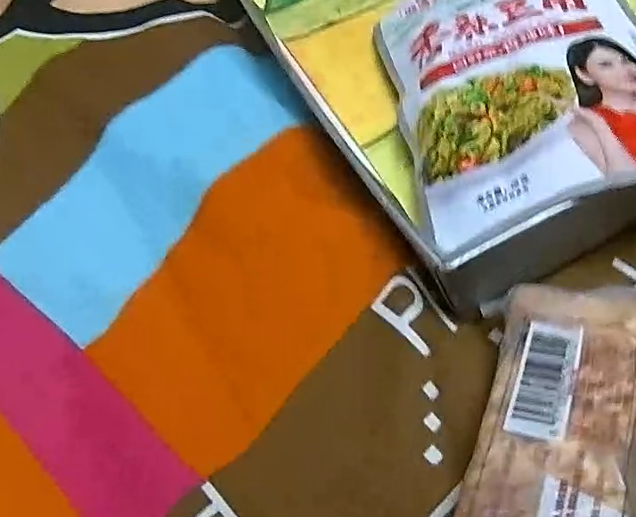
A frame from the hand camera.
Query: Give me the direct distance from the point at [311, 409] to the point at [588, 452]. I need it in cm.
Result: 8.5 centimeters.
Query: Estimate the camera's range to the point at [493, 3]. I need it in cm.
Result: 23.7 centimeters.
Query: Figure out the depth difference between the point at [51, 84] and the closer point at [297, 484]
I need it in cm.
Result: 10.7 centimeters.
